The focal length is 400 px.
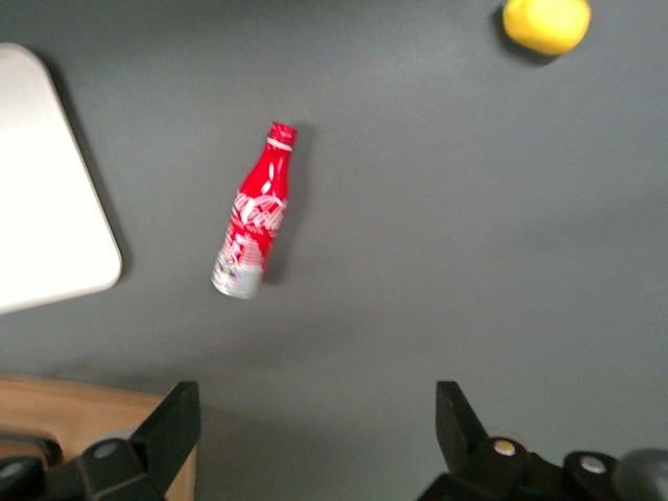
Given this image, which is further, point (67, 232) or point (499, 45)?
point (67, 232)

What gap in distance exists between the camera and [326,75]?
0.412 m

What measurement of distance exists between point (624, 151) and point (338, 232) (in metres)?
0.320

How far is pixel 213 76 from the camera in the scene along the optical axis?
41.3cm

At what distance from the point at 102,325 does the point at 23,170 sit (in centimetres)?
19.4

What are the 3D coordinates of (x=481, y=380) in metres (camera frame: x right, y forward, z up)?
(0.178, 0.500, -0.161)

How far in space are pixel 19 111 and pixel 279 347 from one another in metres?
0.382

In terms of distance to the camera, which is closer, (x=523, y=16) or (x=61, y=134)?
(x=523, y=16)

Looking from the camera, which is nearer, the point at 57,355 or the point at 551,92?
the point at 551,92

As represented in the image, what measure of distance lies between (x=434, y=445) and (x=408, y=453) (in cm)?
3.6

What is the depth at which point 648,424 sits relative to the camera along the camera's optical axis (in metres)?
0.515

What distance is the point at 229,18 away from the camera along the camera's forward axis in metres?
0.399

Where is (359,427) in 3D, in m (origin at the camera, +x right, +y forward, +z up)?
(0.027, 0.518, -0.228)

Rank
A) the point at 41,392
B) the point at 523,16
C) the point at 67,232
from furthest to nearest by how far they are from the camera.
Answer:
the point at 41,392 → the point at 67,232 → the point at 523,16

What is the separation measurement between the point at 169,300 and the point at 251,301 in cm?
9.7

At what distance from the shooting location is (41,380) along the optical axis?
1.654 feet

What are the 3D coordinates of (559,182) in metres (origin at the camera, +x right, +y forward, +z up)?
(0.242, 0.437, 0.076)

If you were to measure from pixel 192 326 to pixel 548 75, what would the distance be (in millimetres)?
483

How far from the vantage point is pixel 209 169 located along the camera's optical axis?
438 mm

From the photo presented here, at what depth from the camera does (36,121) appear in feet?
1.391

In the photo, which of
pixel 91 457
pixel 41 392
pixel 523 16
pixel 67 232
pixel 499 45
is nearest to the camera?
pixel 91 457

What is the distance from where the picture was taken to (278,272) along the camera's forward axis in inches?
18.38

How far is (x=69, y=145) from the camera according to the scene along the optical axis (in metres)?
0.430
